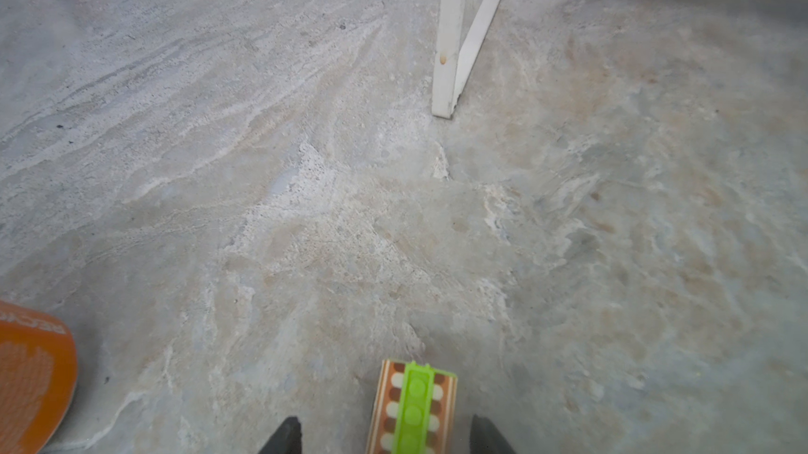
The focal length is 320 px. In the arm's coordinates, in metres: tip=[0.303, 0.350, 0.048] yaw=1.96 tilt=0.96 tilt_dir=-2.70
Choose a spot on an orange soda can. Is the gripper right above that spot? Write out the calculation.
Orange soda can: pixel (17, 345)
Spot straight below the gripper: (385, 434)
Error right in the picture: about -0.129 m
Error up in the picture: about 0.027 m
Picture right, in the arm's axes = (cos(yaw), sin(yaw)) = (cos(1.96), sin(1.96)) = (-0.379, 0.925)
Picture up, in the arm's axes = (-sin(yaw), cos(yaw)) = (-0.925, -0.379)
Move = error right * picture right + error up * picture up = -0.129 * (-0.379, 0.925) + 0.027 * (-0.925, -0.379) = (0.024, -0.130) m
Target = tip + move = (0.303, 0.350) + (0.024, -0.130) = (0.327, 0.220) m
Length of the move = sqrt(0.024^2 + (-0.130)^2) = 0.132 m
Lined up (within 0.02 m)? 0.132 >= 0.02, so no
